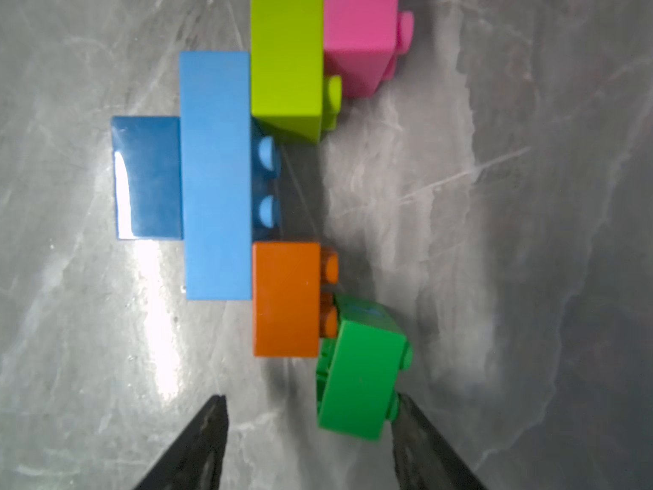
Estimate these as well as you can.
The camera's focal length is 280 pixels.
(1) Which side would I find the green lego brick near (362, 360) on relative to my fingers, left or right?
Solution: right
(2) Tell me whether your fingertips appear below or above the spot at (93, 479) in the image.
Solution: above
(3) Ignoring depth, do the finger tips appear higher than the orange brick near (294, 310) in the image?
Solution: no
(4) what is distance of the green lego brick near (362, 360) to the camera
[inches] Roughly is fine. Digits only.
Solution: 3
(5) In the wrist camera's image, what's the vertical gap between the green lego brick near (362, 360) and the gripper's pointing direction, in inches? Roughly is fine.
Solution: up: 1
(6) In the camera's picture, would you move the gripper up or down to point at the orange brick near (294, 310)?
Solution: up
